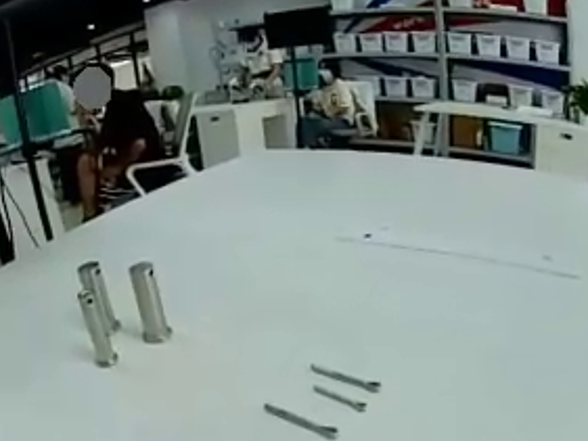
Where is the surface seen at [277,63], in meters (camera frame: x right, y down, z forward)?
(-0.128, -1.701, 4.570)

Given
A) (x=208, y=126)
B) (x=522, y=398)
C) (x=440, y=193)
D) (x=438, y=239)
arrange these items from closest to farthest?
(x=522, y=398) → (x=438, y=239) → (x=440, y=193) → (x=208, y=126)

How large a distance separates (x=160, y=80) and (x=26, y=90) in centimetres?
457.6

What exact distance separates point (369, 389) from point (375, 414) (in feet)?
0.081

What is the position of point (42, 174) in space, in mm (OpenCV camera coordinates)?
(-1289, -304, 2066)

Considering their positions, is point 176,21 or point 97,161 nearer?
point 97,161

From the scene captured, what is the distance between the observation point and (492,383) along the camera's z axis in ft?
0.871

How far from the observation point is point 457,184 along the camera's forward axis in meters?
0.763

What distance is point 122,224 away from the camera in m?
0.665

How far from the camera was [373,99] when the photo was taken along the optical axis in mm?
4996

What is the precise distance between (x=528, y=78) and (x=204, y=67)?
4156mm

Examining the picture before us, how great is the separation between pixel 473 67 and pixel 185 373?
530.8 centimetres

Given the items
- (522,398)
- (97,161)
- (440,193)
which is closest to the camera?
(522,398)

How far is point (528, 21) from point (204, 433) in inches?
217.15

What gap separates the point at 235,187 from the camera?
32.12 inches

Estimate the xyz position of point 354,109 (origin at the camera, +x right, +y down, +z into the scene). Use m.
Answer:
(0.662, -1.203, 4.640)

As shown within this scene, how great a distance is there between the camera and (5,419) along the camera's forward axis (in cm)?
24.3

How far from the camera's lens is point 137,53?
5859mm

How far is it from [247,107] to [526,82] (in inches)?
124.93

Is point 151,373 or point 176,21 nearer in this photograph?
point 151,373

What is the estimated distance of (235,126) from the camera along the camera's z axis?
356.3cm

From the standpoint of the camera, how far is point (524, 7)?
416.1 centimetres

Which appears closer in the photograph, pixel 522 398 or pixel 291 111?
pixel 522 398
